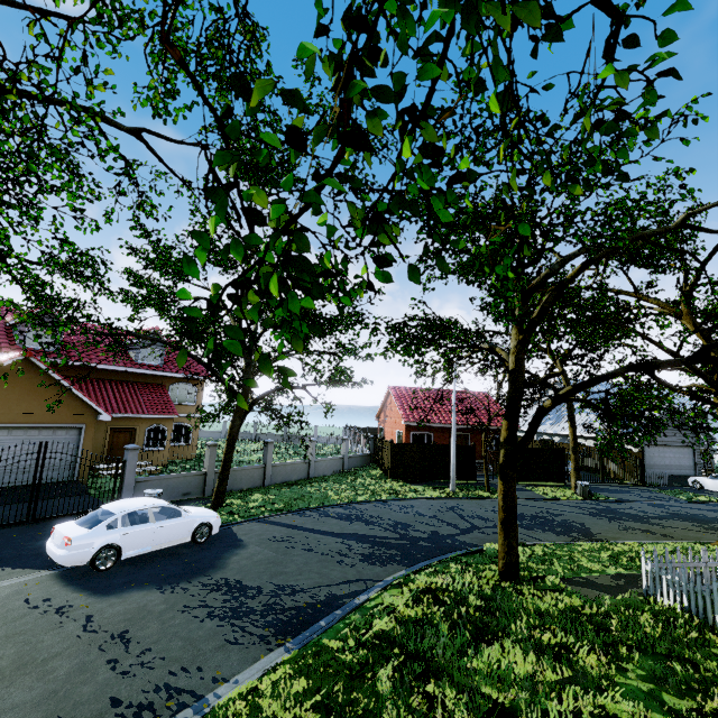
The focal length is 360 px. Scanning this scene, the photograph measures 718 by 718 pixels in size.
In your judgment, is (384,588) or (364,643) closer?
(364,643)

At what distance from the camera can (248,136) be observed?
2461 millimetres

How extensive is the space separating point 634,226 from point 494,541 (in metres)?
13.9

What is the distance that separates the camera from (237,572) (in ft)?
31.9

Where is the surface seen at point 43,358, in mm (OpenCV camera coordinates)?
(-7443, -13, 8461)

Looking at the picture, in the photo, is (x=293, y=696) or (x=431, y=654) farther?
(x=431, y=654)

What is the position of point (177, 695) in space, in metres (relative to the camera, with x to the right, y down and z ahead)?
(-2.81, 5.22, 5.57)

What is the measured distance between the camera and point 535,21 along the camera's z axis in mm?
1496

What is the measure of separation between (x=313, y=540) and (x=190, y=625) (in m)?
5.55

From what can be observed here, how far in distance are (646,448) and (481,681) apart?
107 ft

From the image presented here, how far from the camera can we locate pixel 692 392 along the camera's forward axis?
6.97m

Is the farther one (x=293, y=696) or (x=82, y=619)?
(x=82, y=619)

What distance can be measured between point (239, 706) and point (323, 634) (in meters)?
2.10

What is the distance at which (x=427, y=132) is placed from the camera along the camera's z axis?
6.37 feet

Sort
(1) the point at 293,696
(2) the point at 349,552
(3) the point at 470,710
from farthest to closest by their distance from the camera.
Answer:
(2) the point at 349,552, (1) the point at 293,696, (3) the point at 470,710

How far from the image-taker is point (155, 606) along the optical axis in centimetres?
791

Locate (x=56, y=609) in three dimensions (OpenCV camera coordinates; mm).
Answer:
(-6402, 5309, 7602)

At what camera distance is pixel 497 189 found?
669 centimetres

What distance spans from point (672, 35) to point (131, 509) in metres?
13.1

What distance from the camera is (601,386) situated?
4322 centimetres

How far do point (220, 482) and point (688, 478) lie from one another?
35.9 meters

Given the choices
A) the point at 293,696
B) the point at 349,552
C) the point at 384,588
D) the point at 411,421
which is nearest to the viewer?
the point at 293,696

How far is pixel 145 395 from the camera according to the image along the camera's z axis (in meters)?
24.0
